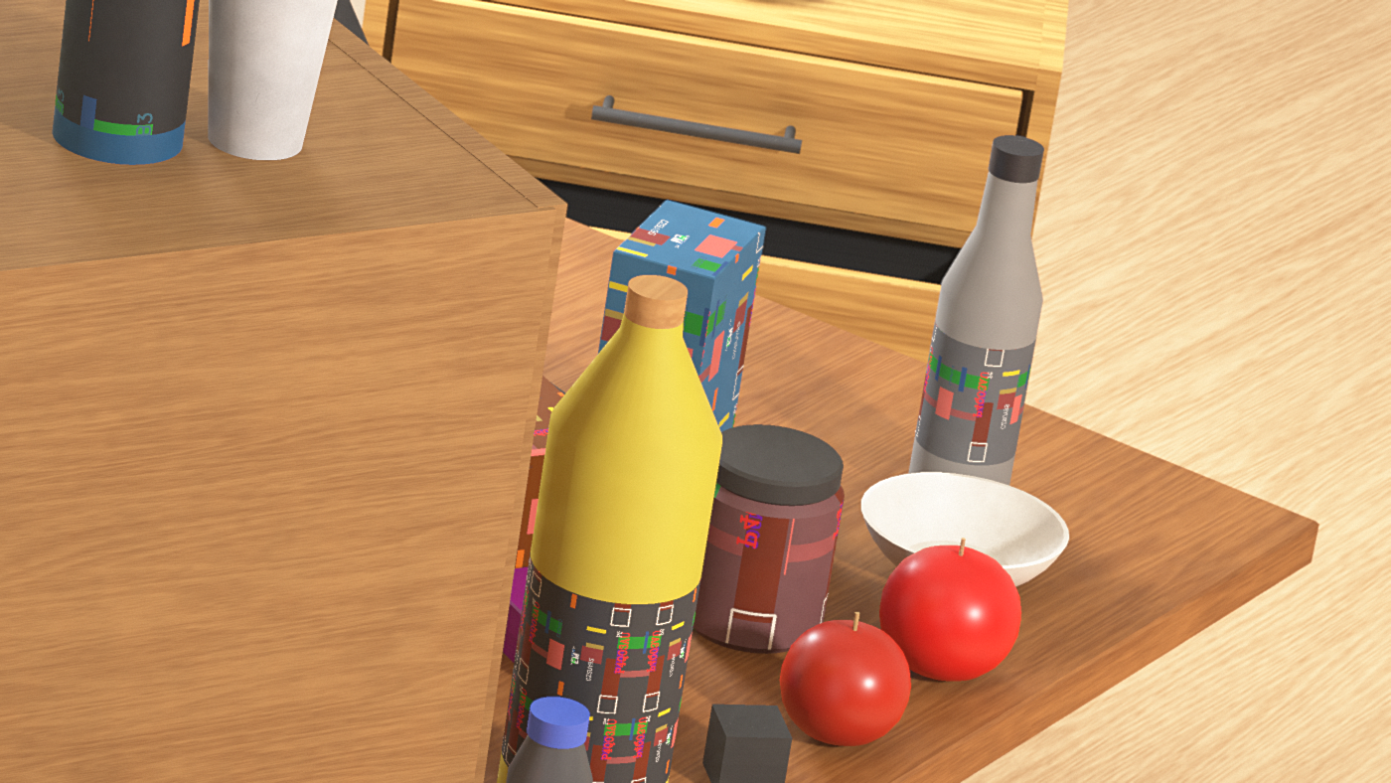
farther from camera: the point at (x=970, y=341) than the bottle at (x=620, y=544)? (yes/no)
yes
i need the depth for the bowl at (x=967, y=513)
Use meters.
3.55
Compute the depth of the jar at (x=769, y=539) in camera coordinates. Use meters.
3.35
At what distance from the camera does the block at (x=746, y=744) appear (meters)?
3.22
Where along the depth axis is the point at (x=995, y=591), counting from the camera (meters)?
3.36
